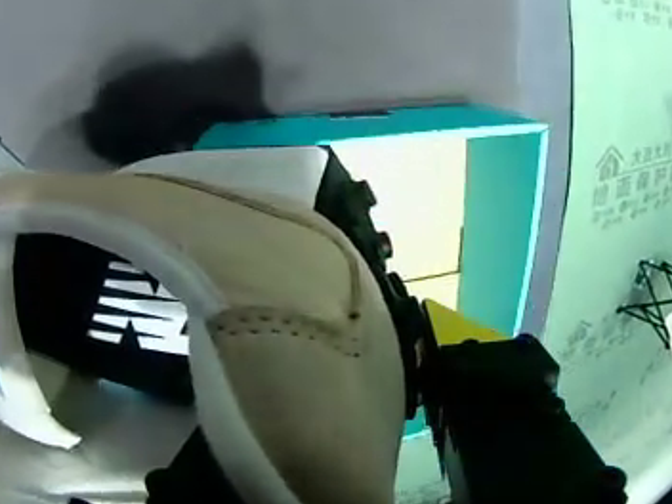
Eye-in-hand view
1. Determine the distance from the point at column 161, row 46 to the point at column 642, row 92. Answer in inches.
Around 75.7 inches.
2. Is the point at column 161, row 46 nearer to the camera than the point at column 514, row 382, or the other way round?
Pretty sure it's the point at column 514, row 382.
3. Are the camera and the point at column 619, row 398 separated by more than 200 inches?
nope
